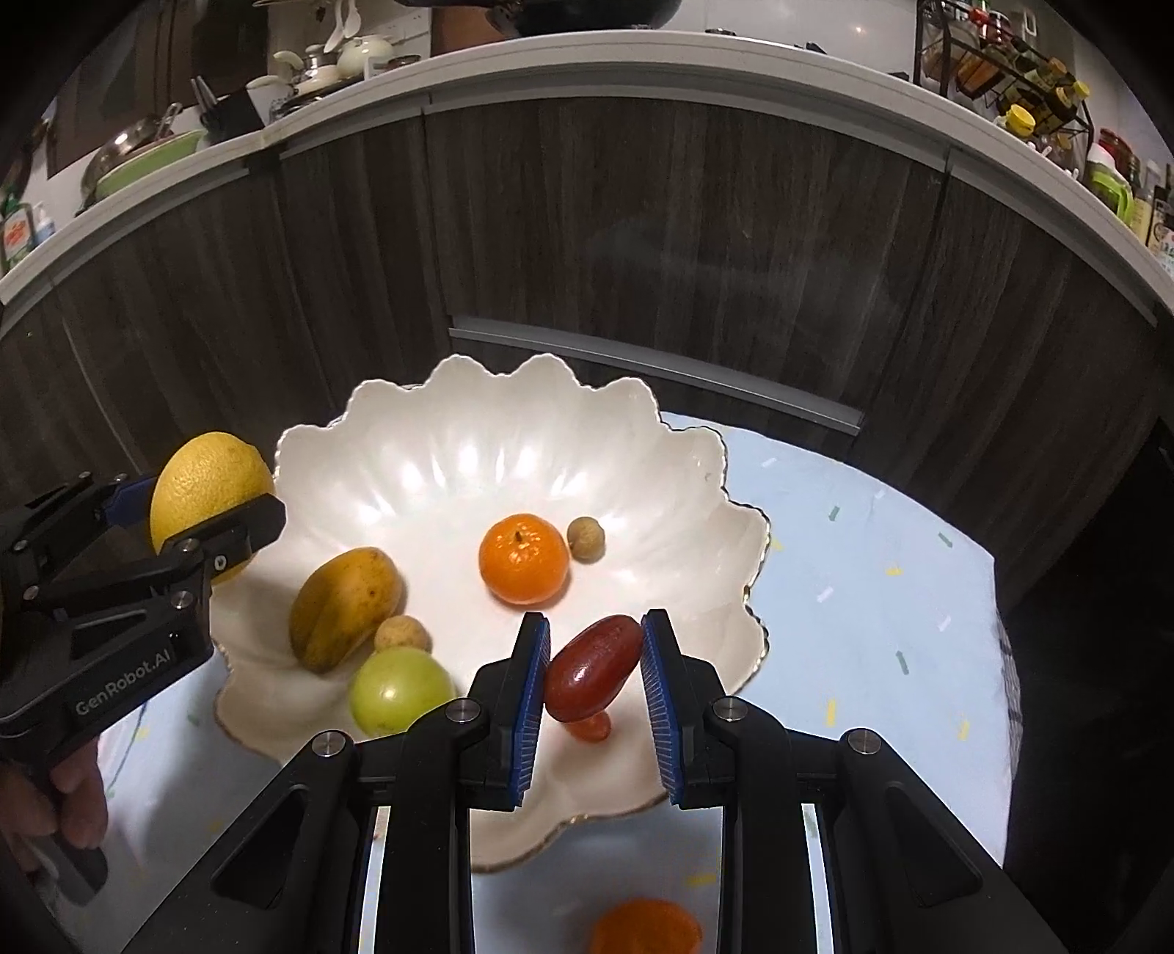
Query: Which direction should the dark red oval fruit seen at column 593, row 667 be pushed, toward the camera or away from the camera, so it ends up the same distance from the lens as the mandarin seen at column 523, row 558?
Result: Away from the camera.
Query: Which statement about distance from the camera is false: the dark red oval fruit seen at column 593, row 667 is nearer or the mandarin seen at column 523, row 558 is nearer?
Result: The mandarin is nearer.
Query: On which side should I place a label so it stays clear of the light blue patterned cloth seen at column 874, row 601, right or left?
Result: Left.
